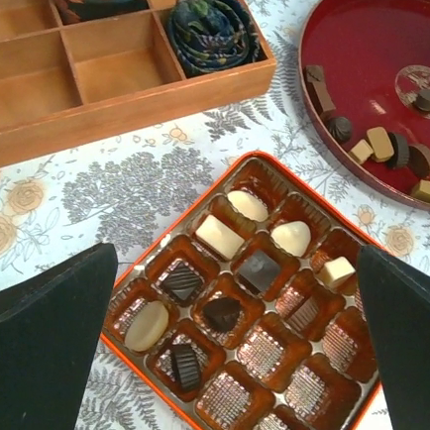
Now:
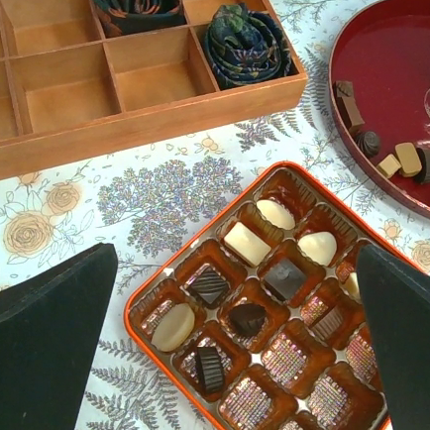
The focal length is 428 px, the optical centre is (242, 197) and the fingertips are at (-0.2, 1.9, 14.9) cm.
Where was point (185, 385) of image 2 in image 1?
[159, 386]
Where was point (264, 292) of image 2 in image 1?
[238, 287]
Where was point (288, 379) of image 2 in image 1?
[266, 372]
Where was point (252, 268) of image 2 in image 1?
[225, 263]
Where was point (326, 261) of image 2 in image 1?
[300, 251]
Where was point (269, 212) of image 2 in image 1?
[241, 204]
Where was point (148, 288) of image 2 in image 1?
[119, 288]
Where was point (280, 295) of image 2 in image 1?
[255, 288]
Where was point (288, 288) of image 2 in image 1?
[263, 280]
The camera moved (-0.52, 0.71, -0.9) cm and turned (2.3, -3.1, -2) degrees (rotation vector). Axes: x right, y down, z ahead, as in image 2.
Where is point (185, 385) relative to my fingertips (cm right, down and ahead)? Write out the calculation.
In image 1: (159, 386)
Lens distortion: small
Without the rotation = (159, 386) rotated by (-2.3, 3.1, 2) degrees = (175, 402)
Parallax in y = 402 − 385 = 17 px
Pixels from centre = 402 − 197 = 205 px
Depth = (focal length × move down − pixels from centre × move ahead) ÷ parallax = (428 × 0.71 − 205 × (-0.9)) ÷ 17 = (303.88 − (-184.5)) ÷ 17 = 488.38 ÷ 17 = 28.7 cm
Right of the camera = (x − centre x) × depth ÷ focal length = (185 − 242) × 28.7 ÷ 428 = -3.8 cm
Down from the camera = (y − centre y) × depth ÷ focal length = (385 − 197) × 28.7 ÷ 428 = 12.6 cm
Offset = (right, down, depth) − fingertips = (-3.8, 12.6, 28.7) − (-0.2, 1.9, 14.9) = (-3.6, 10.7, 13.8) cm
Would the fingertips close on that exact spot? no
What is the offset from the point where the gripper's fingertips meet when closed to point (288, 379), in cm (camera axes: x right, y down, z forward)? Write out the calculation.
In image 1: (266, 372)
Lens distortion: small
Without the rotation = (266, 372) rotated by (-2.3, 3.1, 2) degrees = (283, 394)
Parallax in y = 394 − 379 = 15 px
Pixels from centre = 394 − 197 = 197 px
Depth = (focal length × move down − pixels from centre × move ahead) ÷ parallax = (428 × 0.71 − 197 × (-0.9)) ÷ 15 = (303.88 − (-177.3)) ÷ 15 = 481.18 ÷ 15 = 32.1 cm
Right of the camera ≈ 3.5 cm
Down from the camera ≈ 13.8 cm
Offset = (right, down, depth) − fingertips = (3.5, 13.8, 32.1) − (-0.2, 1.9, 14.9) = (3.7, 11.9, 17.2) cm
Would the fingertips close on that exact spot? no
